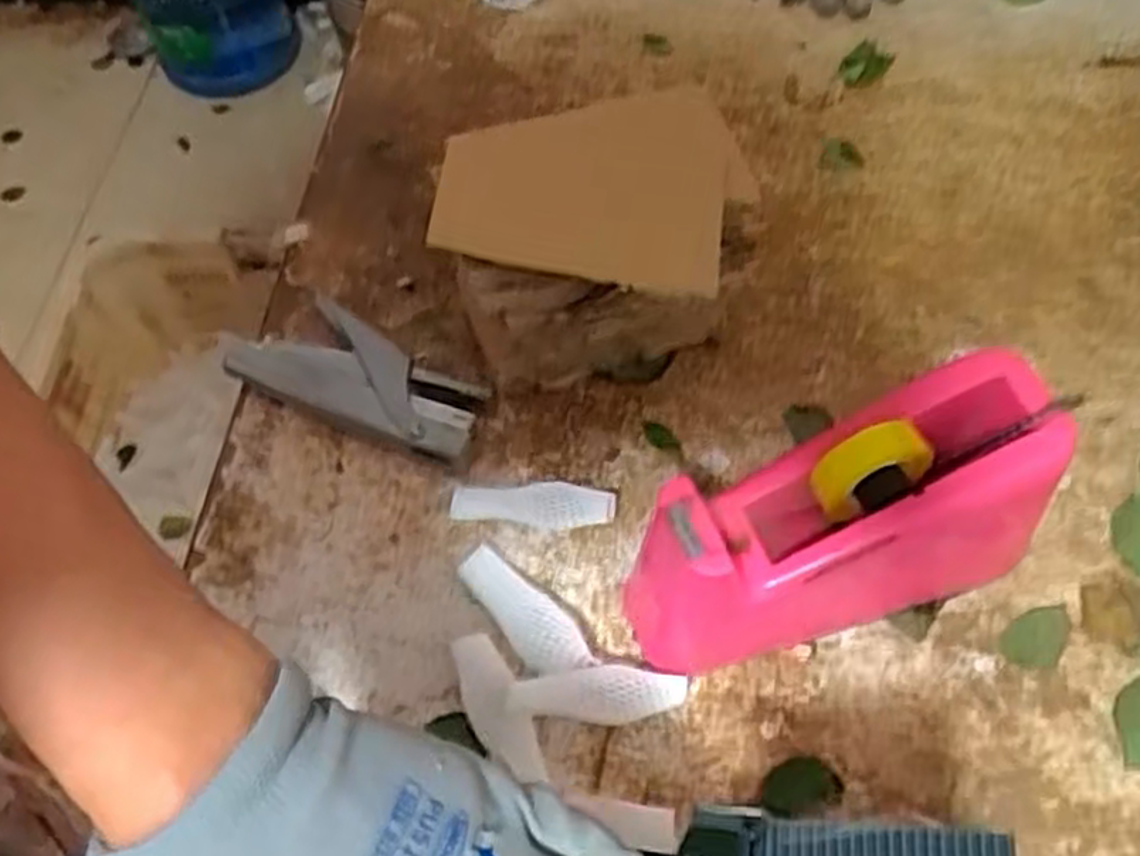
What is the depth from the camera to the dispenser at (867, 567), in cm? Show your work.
Edges: (622, 614), (1076, 423)
Actual span across the line of sight ≈ 23.1 cm
Span in the image = √((1076 - 622)² + (614 - 423)²) = 493 px
Focal length ≈ 1030 px
Distance from the camera = focal length × actual span / span in the image = 1030 × 23.1 / 493 = 48.3 cm
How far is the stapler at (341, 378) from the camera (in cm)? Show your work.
Edges: (232, 341), (463, 456)
Actual span across the line of sight ≈ 14.5 cm
Span in the image = √((463 - 232)² + (456 - 341)²) = 258 px
Distance from the camera = focal length × actual span / span in the image = 1030 × 14.5 / 258 = 57.9 cm
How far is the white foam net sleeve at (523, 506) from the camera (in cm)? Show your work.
Edges: (449, 505), (616, 505)
Actual span across the line of sight ≈ 8.7 cm
Span in the image = 616 - 449 = 167 px
Distance from the camera = focal length × actual span / span in the image = 1030 × 8.7 / 167 = 53.7 cm
